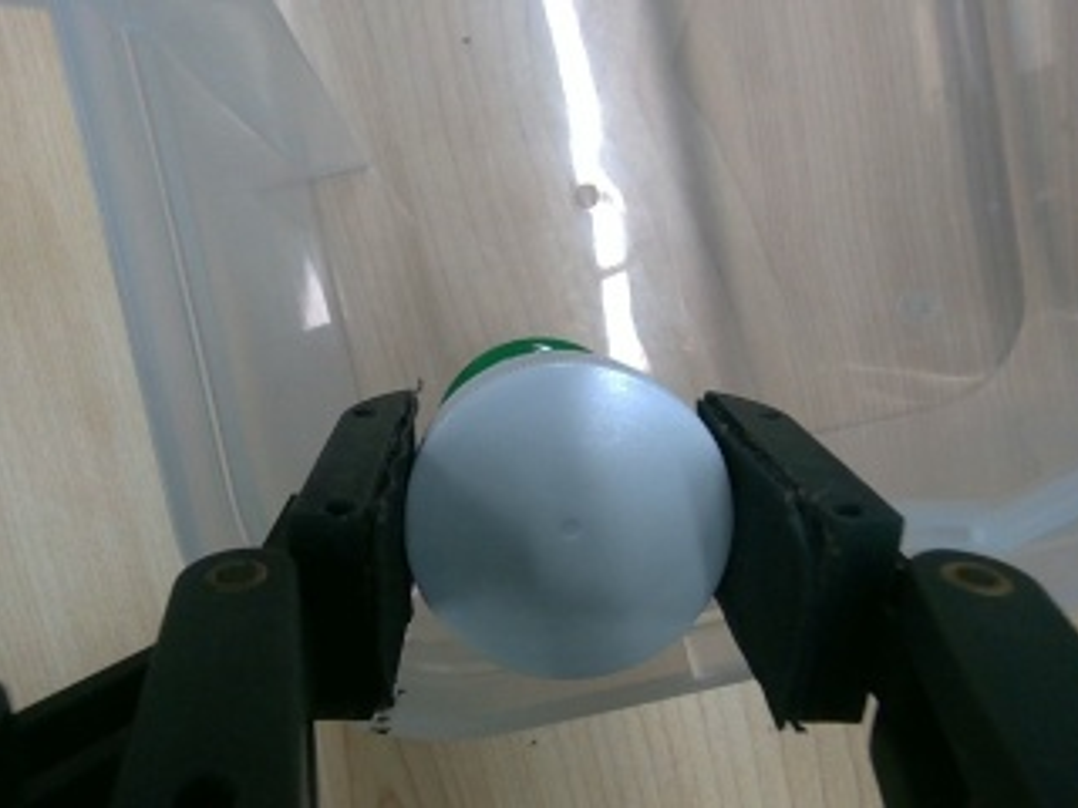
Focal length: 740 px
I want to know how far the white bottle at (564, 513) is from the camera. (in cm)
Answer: 8.6 centimetres.
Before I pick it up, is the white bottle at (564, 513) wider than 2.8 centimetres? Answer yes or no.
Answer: Yes.
